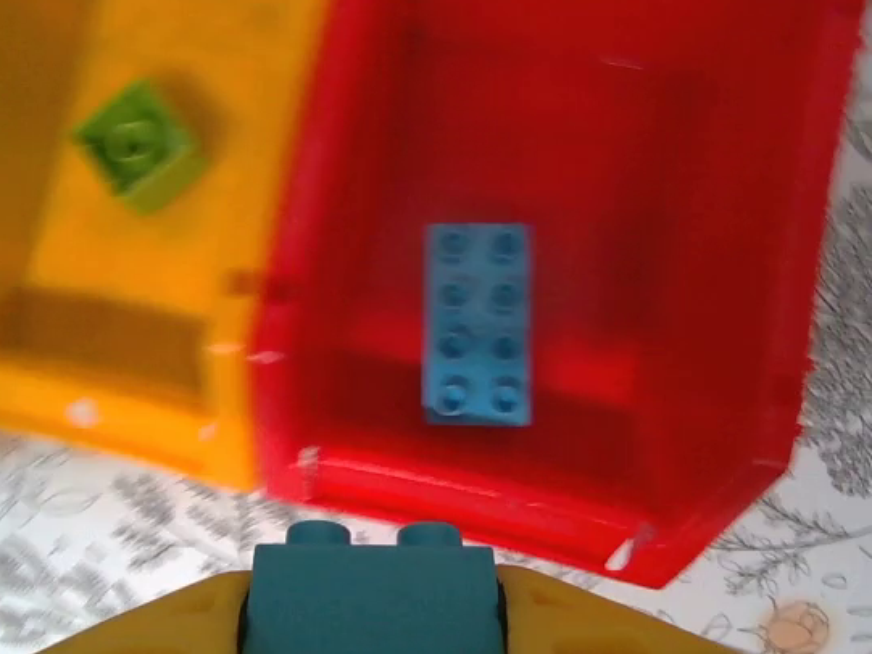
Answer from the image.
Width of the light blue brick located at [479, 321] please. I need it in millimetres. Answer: approx. 32 millimetres
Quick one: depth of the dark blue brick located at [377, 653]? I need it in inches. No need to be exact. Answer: approx. 3 inches
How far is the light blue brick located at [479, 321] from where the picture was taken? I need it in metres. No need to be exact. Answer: approx. 0.19 metres
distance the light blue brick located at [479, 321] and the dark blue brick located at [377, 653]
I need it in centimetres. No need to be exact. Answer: approx. 14 centimetres
